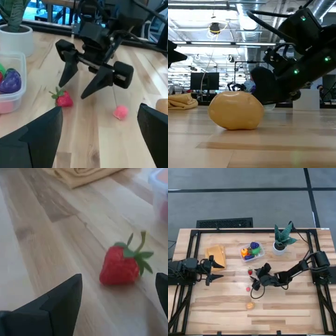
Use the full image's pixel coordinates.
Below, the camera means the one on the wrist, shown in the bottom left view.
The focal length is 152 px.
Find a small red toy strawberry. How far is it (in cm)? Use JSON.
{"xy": [119, 265], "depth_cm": 11.8}
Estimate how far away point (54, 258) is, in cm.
15.4
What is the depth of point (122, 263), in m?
0.117
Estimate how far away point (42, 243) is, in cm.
16.8
